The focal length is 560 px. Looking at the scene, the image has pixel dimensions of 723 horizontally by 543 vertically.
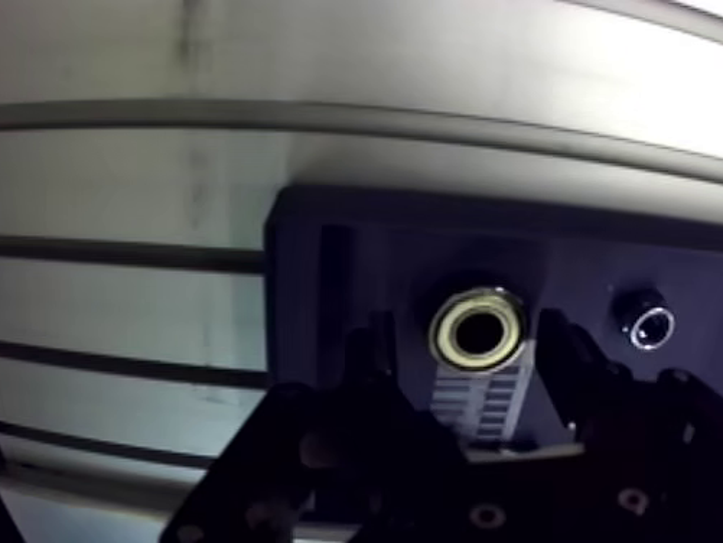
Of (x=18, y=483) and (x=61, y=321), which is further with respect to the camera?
(x=18, y=483)

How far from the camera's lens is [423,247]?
0.579 feet

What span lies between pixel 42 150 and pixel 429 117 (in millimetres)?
132

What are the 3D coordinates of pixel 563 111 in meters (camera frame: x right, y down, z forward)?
(0.063, -0.050, 0.161)

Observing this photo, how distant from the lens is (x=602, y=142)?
17.0cm

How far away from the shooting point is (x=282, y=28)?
0.151 m

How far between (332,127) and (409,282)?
5.6cm

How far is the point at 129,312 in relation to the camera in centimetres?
19.4

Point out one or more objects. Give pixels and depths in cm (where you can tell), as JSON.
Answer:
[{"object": "bearing", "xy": [479, 331], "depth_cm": 18.2}, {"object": "tray", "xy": [557, 228], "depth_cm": 15.2}, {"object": "small shiny ring", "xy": [648, 321]}]

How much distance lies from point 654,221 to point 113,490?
26.1cm

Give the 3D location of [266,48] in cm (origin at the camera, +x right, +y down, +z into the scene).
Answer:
(-2.8, -6.6, 15.3)

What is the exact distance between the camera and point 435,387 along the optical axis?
200 millimetres

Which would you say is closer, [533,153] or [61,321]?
[533,153]

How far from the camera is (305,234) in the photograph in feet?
0.486

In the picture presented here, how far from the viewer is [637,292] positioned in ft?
0.597

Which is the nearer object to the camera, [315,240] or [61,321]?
[315,240]

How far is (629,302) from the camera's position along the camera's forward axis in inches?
7.14

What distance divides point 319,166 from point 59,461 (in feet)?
0.645
